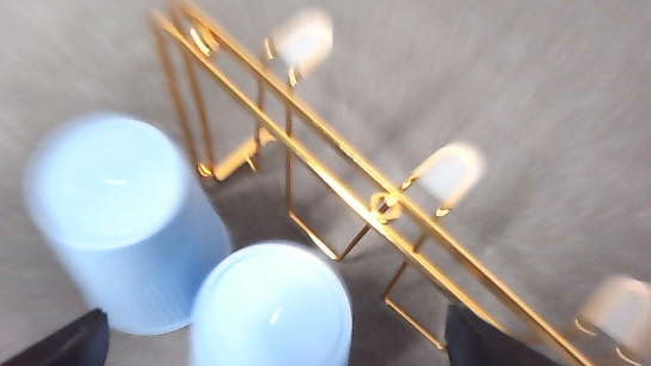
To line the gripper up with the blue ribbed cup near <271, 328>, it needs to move 0.3 centimetres left.
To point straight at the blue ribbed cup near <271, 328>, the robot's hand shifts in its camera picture down.
